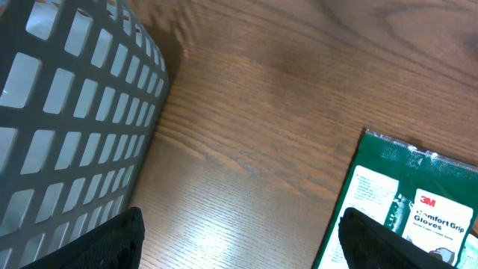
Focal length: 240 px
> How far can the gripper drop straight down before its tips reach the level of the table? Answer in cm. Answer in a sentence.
The tool tip's height over the table is 21.8cm.
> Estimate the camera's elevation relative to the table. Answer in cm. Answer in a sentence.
The lens's height over the table is 31.4cm.
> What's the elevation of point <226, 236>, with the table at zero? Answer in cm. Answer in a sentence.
Relative to the table, the height of point <226, 236> is 0.0cm.
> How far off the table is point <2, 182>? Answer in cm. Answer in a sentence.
Relative to the table, the height of point <2, 182> is 20.4cm.
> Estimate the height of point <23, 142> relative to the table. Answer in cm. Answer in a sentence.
Relative to the table, the height of point <23, 142> is 20.0cm.
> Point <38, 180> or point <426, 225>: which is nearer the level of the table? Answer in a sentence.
Of point <38, 180> and point <426, 225>, point <426, 225> is lower.
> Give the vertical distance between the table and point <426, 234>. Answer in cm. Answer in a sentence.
Relative to the table, the height of point <426, 234> is 2.0cm.
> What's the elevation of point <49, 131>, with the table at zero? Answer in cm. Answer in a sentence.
Point <49, 131> is 18.7cm above the table.
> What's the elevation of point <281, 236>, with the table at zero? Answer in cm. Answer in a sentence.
Measured up from the table, point <281, 236> is at 0.0cm.
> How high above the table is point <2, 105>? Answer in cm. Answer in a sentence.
Point <2, 105> is 21.7cm above the table.
